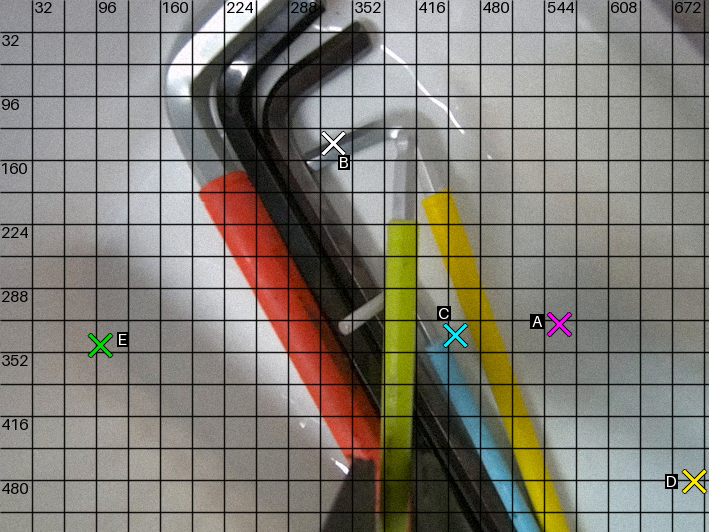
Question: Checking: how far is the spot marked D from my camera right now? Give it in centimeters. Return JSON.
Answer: {"value_cm": 11.6}

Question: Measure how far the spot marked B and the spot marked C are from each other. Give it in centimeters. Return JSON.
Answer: {"value_cm": 6.8}

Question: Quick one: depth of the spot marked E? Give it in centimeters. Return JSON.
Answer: {"value_cm": 14.2}

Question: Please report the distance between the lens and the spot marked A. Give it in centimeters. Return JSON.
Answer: {"value_cm": 11.9}

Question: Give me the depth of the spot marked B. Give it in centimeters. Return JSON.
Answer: {"value_cm": 12.0}

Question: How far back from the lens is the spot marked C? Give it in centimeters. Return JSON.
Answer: {"value_cm": 12.4}

